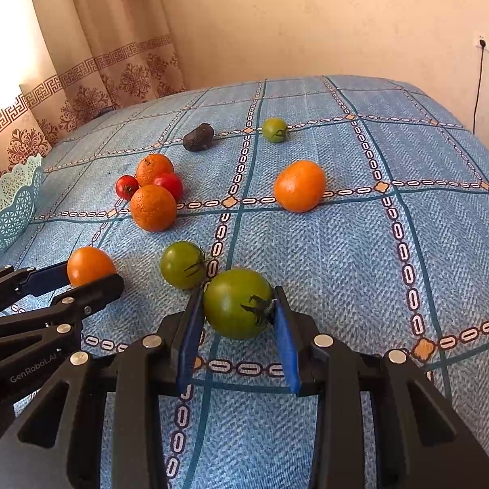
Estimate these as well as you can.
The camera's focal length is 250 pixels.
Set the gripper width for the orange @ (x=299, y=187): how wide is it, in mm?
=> 34 mm.
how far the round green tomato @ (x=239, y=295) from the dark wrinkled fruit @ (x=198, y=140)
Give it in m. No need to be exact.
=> 0.20 m.
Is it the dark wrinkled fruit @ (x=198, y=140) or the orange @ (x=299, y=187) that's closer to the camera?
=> The orange.
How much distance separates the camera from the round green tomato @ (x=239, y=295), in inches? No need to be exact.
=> 4 in.
